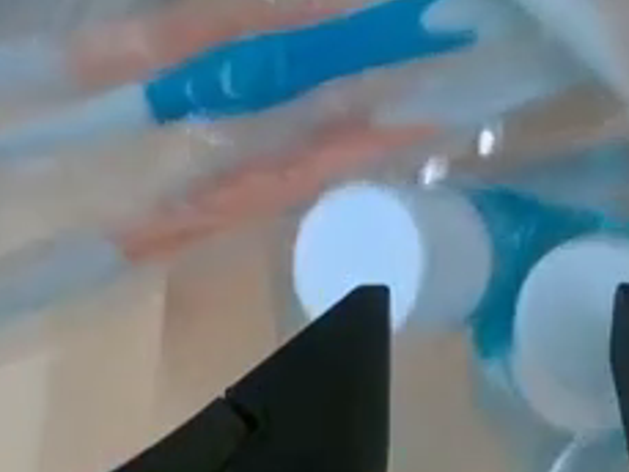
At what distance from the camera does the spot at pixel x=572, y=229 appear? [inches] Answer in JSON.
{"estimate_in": 5.4}
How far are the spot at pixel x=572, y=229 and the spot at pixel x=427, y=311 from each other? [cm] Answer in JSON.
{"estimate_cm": 2.9}
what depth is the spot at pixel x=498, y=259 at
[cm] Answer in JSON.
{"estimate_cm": 13.4}
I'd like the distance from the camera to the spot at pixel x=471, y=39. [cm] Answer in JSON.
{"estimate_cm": 16.3}
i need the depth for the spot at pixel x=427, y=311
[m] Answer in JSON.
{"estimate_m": 0.127}
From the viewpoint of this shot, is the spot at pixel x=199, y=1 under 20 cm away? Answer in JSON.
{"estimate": false}
